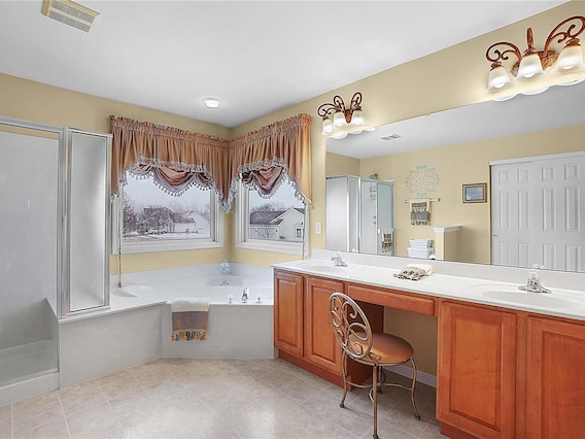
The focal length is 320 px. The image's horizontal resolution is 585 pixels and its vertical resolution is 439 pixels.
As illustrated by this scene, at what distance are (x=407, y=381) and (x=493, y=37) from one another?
2.55 m

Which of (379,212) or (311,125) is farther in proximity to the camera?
(311,125)

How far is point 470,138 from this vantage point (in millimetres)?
2208

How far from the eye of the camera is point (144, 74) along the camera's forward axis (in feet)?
9.16

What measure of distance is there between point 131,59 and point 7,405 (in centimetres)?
262

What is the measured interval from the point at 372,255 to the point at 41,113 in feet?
10.7

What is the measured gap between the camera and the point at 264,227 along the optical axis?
4.06m

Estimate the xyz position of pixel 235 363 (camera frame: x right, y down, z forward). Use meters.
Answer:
(-0.50, 1.27, 2.84)

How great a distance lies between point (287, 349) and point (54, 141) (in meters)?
2.61

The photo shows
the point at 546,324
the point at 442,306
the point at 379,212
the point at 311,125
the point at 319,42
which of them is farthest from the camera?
the point at 311,125

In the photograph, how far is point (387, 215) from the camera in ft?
8.64

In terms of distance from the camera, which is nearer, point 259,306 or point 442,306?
point 442,306

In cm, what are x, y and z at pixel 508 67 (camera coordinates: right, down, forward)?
(138, -97, 202)

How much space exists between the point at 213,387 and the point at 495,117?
275cm

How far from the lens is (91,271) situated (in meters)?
2.75

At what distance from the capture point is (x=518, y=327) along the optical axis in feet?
4.96

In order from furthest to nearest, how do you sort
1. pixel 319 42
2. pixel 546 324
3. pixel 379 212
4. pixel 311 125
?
pixel 311 125 → pixel 379 212 → pixel 319 42 → pixel 546 324

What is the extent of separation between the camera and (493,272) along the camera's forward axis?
208 cm

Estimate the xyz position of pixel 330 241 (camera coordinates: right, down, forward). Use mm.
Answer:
(367, 215, 3102)

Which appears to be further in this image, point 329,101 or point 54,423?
point 329,101

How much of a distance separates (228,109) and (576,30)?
2976mm

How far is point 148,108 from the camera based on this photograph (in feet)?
11.9

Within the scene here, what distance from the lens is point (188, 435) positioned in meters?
1.89
